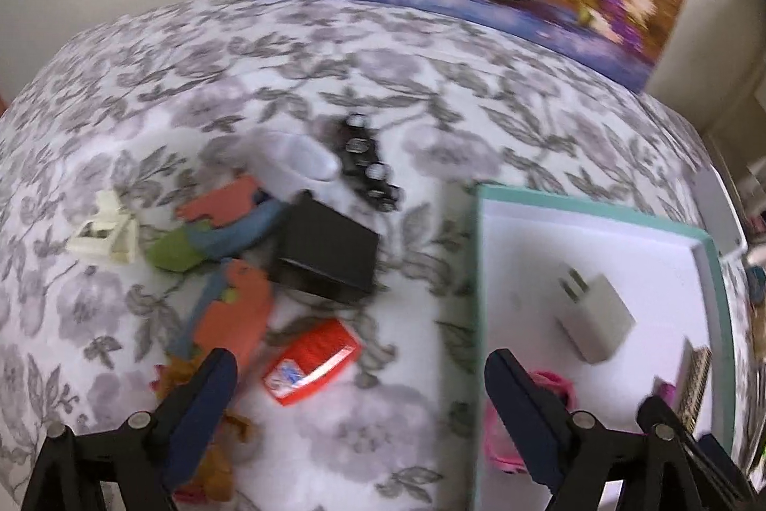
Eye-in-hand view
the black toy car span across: 2.4 centimeters
